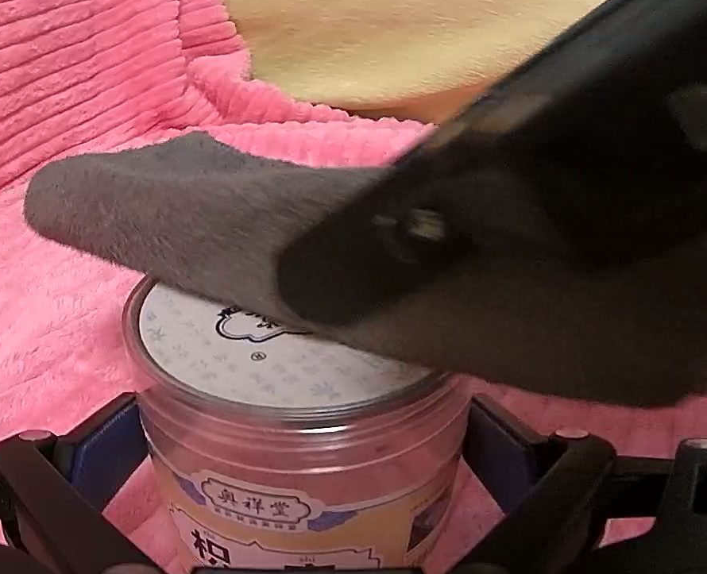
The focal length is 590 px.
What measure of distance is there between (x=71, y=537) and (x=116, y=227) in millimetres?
85

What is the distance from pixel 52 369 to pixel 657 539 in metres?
0.217

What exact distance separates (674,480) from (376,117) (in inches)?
17.48

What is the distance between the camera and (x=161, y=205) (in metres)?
0.127

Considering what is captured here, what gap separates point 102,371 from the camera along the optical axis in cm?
21.3

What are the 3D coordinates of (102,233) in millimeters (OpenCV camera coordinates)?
(-61, -13, 135)

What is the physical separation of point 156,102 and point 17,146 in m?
0.138

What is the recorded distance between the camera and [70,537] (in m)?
0.064

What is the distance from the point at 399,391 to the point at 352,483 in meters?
0.019

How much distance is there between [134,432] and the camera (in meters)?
0.119

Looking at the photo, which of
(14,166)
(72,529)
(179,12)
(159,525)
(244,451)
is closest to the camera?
(72,529)

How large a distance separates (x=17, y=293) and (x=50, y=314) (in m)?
0.031

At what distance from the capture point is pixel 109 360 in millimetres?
221

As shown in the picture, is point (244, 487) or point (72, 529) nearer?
point (72, 529)

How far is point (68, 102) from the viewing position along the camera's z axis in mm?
404

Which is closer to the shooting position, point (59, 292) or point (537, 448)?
point (537, 448)

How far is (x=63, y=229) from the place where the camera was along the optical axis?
0.462 feet

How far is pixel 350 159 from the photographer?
1.336ft

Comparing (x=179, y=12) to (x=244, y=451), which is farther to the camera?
(x=179, y=12)

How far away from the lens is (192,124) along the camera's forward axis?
482 millimetres

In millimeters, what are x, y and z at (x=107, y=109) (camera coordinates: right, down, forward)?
(-202, -147, 443)

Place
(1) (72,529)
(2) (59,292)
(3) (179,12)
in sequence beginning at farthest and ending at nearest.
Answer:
1. (3) (179,12)
2. (2) (59,292)
3. (1) (72,529)

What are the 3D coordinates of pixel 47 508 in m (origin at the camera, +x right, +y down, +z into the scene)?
(-0.041, 0.031, 0.069)
